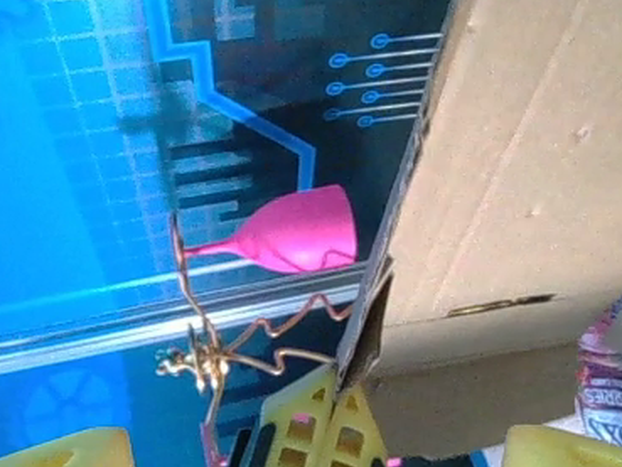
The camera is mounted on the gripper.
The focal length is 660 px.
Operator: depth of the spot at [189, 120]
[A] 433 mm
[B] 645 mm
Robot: B
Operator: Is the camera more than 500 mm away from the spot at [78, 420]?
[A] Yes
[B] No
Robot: A
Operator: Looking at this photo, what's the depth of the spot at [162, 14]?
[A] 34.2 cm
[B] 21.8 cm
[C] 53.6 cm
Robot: C
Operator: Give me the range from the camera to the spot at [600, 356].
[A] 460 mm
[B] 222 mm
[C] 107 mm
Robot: A
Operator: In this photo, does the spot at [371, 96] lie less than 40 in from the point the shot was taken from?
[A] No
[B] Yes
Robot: B
